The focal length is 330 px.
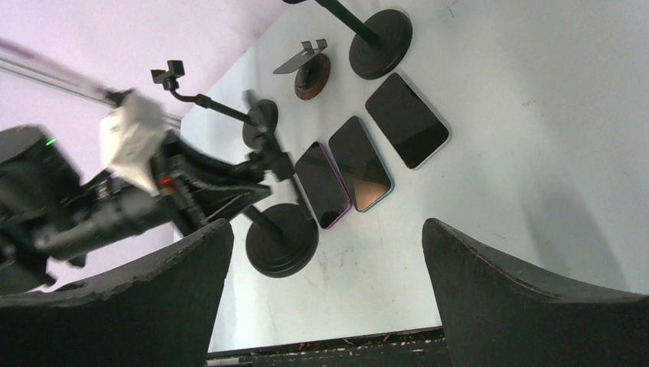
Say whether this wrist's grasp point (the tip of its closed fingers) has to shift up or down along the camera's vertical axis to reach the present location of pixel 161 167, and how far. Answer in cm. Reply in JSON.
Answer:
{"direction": "up", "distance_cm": 3.2}

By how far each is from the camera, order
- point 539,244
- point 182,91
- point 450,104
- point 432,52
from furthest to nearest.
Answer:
1. point 182,91
2. point 432,52
3. point 450,104
4. point 539,244

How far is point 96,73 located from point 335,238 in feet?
2.710

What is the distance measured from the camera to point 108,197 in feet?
0.948

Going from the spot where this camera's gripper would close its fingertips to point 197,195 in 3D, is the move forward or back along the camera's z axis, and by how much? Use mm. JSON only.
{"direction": "forward", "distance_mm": 160}

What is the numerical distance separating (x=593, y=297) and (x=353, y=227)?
43.0 centimetres

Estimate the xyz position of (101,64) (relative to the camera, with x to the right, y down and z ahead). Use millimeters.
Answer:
(-591, -313, 853)

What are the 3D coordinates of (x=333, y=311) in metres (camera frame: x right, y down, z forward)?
(0.009, 0.187, 0.481)

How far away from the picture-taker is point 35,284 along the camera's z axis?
0.273 meters

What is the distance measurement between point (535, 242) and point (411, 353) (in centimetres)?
18.8

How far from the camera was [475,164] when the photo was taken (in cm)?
38.2

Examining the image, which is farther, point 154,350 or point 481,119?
point 481,119

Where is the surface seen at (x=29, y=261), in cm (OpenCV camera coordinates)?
(-24.6, 6.4, 27.0)

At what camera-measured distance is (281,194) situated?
1.983ft

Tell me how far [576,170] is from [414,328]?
0.243 metres

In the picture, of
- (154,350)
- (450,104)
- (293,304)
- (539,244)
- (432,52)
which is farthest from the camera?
(293,304)

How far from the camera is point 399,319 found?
0.407m

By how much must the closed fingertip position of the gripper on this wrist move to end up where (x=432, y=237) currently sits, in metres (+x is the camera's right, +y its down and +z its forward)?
(0.043, 0.004, -0.016)

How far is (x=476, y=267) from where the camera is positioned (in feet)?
0.306

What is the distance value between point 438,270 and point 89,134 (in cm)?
106.1

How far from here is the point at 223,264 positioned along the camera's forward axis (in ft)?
0.447

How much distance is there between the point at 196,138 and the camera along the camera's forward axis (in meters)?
0.954

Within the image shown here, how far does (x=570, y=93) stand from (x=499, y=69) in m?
0.083

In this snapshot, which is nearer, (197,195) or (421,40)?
(197,195)

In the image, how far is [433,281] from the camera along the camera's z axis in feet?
0.432

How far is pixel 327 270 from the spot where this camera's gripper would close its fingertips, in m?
0.374

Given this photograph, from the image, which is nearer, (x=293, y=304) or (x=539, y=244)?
(x=539, y=244)
